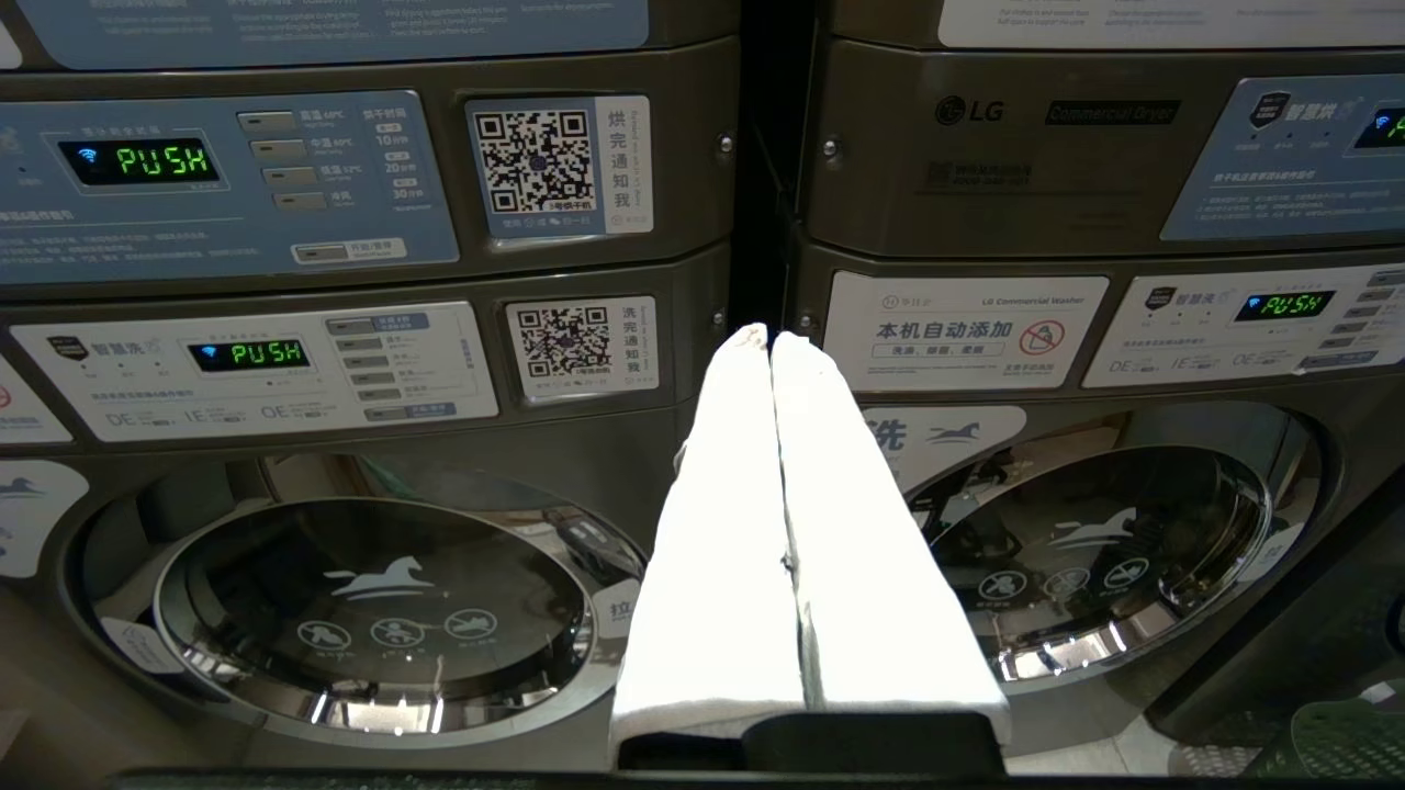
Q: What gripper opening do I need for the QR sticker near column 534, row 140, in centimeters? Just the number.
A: 6.1
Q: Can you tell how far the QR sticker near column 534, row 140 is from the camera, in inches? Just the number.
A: 16.0
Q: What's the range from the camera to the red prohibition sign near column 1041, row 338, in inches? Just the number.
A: 21.3
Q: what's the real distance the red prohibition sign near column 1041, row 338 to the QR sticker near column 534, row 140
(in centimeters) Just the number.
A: 39.0
